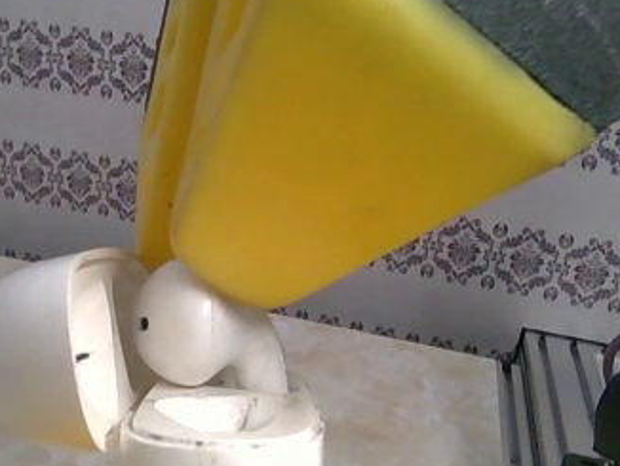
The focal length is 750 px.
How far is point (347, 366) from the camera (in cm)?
66.2
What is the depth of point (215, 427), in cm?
7.6
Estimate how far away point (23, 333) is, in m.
0.074
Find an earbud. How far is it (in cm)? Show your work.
Position in the image: (194, 333)
Endpoints: (138, 301), (287, 389)
Size in the image = √((287 - 138)² + (389 - 301)²) = 173 px
Actual size ≈ 2.0 cm
Depth = focal length × actual size / size in the image = 750 × 2.0 / 173 = 8.7 cm
